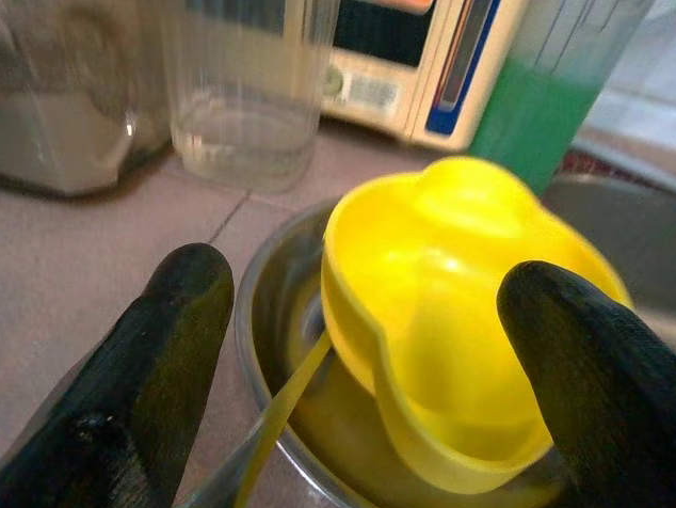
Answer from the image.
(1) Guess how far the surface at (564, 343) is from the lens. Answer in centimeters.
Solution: 8cm
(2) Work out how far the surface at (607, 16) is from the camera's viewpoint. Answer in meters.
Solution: 0.21m
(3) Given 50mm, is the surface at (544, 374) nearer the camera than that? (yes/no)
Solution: No
